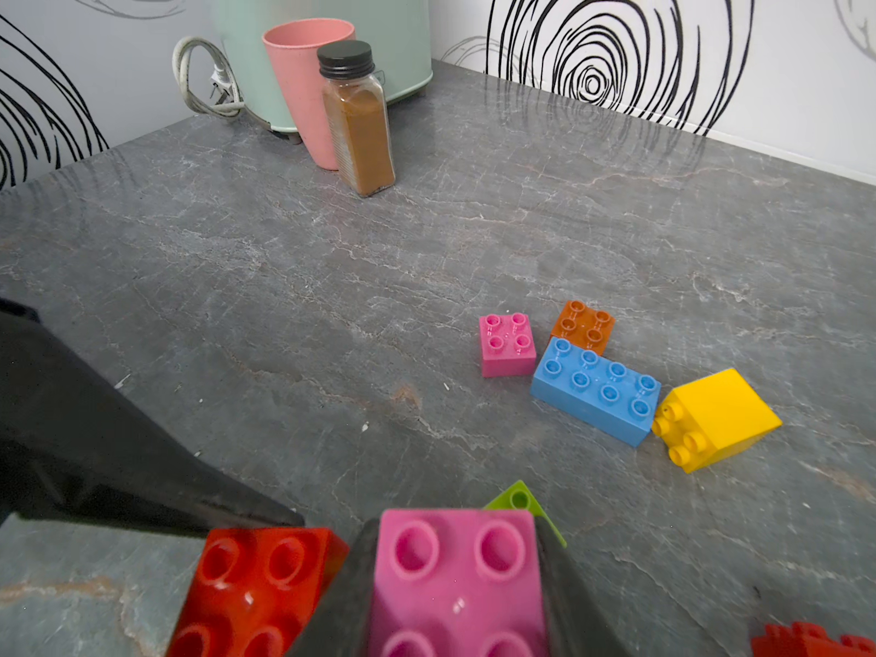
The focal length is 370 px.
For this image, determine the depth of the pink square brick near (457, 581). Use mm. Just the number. 68
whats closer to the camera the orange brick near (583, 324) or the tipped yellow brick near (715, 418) tipped yellow brick
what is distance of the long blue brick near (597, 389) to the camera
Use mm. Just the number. 202
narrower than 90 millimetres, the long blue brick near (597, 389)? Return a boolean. True
